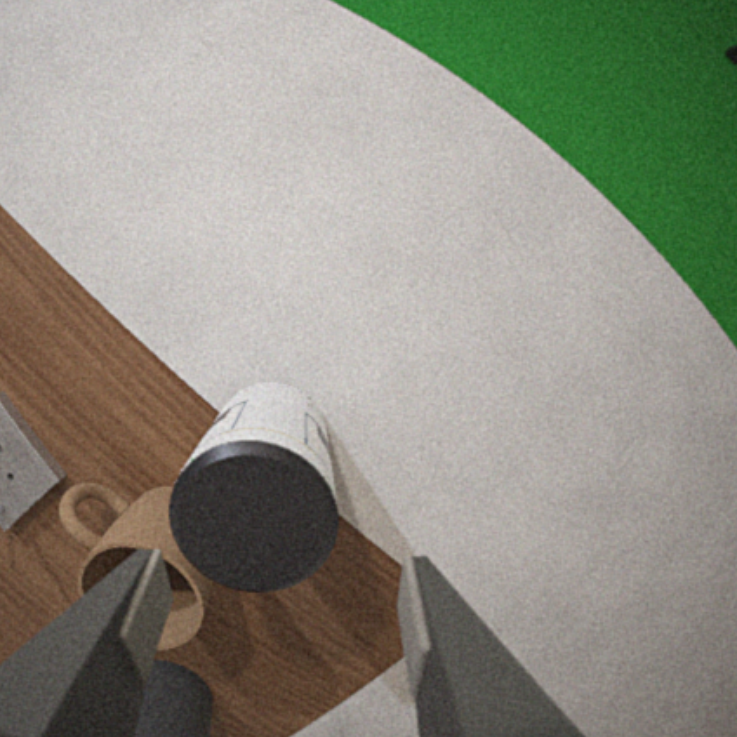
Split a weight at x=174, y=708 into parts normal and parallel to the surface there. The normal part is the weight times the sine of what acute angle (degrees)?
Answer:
about 4 degrees
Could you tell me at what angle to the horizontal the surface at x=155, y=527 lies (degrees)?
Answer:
about 89 degrees
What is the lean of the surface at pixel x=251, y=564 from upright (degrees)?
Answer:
about 90 degrees
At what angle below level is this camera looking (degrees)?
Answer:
about 78 degrees
